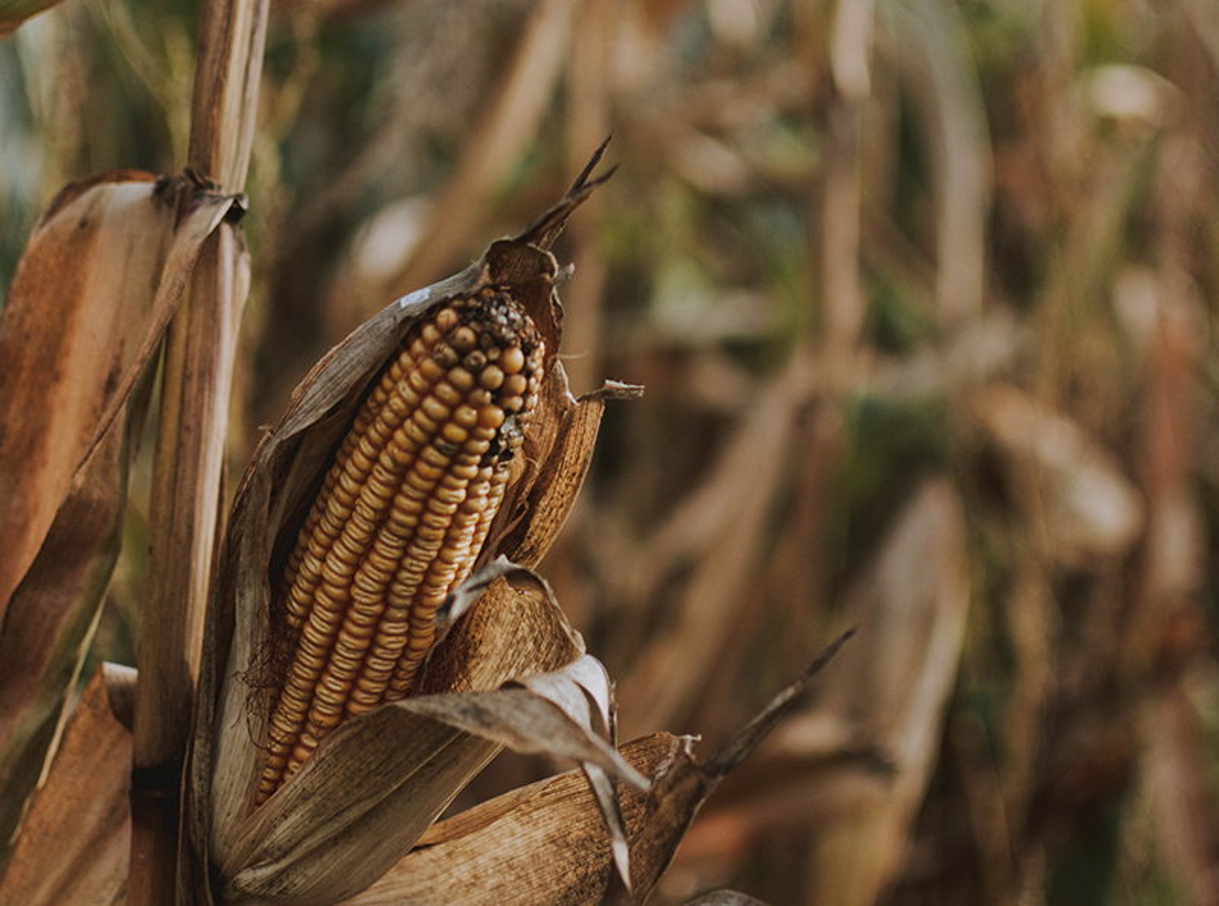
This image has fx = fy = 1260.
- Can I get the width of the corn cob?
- 4.9 cm
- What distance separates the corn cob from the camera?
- 35.7 cm
